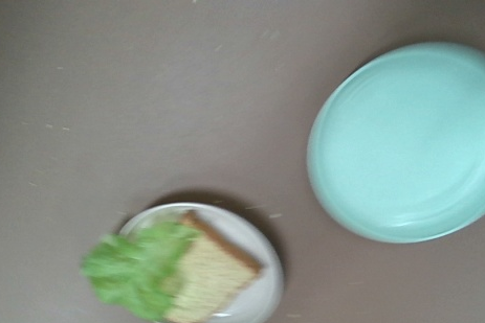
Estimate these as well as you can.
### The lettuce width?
about 11.3 centimeters

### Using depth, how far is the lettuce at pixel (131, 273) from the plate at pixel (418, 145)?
about 35.8 centimeters

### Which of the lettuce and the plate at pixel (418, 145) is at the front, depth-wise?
the plate

